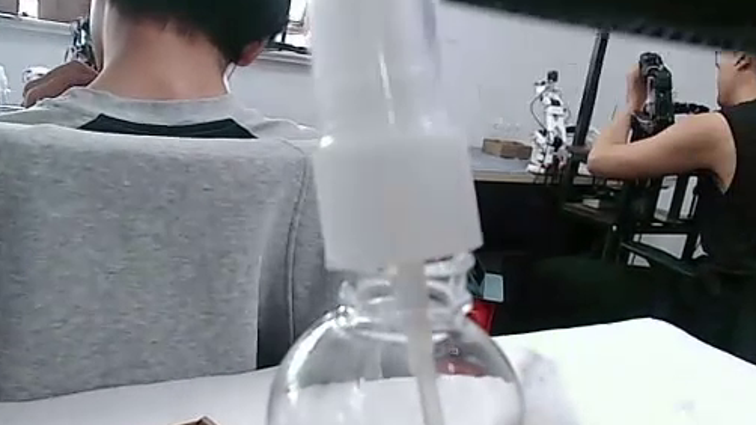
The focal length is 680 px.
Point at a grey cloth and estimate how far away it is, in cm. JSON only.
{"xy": [56, 259], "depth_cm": 43.1}
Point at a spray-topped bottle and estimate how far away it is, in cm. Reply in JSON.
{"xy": [398, 410], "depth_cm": 10.0}
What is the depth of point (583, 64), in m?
2.896
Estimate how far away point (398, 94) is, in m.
0.092
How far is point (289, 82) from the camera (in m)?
2.387
